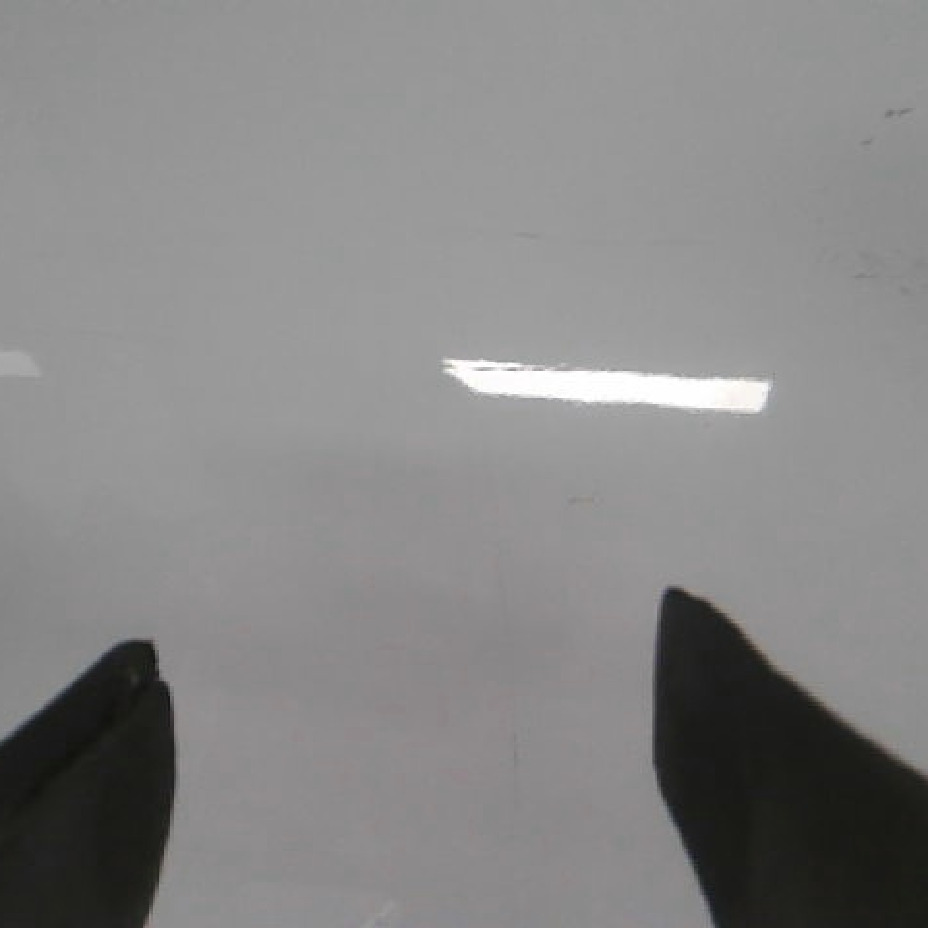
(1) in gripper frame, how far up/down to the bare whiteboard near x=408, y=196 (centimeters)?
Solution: 3.1 cm up
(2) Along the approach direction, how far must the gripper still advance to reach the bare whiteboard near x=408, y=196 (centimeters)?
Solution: 27.7 cm
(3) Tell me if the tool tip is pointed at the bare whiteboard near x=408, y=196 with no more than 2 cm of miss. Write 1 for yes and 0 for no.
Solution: 0
